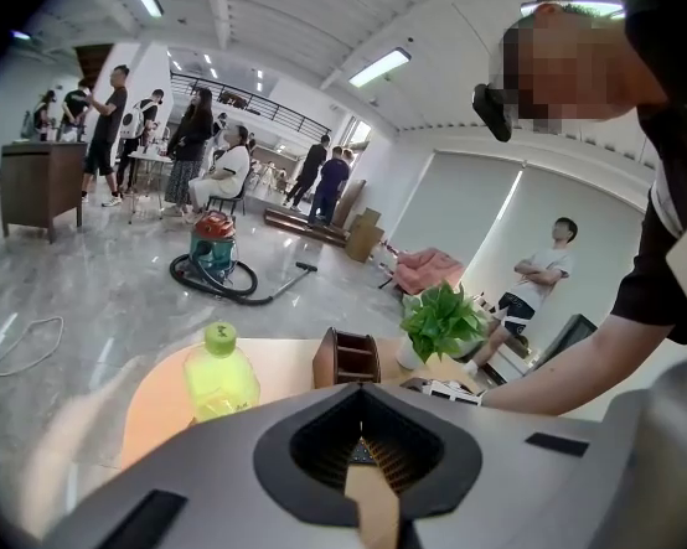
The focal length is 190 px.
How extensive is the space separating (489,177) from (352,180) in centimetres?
332.6

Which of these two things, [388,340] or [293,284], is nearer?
[388,340]

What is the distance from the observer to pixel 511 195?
6.102ft

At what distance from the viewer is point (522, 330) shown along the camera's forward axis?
3.460 feet

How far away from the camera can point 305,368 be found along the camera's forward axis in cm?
39.8

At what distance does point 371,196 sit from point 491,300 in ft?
10.760

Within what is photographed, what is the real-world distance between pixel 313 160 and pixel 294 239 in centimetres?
170.1

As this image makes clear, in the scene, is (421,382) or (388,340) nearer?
(421,382)

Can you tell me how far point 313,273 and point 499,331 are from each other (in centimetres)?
188.9

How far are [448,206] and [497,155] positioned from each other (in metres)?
1.085

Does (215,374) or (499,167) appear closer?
(215,374)

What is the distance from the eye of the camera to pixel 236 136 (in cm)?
166.2

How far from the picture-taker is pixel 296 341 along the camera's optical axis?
0.468 metres

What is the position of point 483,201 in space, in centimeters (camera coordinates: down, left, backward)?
(-108.7, -195.1, -219.7)

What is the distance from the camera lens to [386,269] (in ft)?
9.849

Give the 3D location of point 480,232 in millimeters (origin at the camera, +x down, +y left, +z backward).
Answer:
(-616, -1857, -2182)

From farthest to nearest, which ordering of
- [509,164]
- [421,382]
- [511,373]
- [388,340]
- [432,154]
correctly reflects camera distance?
[432,154] > [509,164] > [511,373] > [388,340] > [421,382]

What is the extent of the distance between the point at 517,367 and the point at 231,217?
2.940 meters

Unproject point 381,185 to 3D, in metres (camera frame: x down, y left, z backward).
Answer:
(-1.986, -0.809, -3.917)

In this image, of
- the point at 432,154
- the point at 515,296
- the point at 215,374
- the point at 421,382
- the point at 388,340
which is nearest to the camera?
the point at 215,374

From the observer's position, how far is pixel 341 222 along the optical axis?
176.50 inches

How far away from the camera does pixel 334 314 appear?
5.023 ft

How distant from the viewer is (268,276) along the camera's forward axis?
1.621 meters
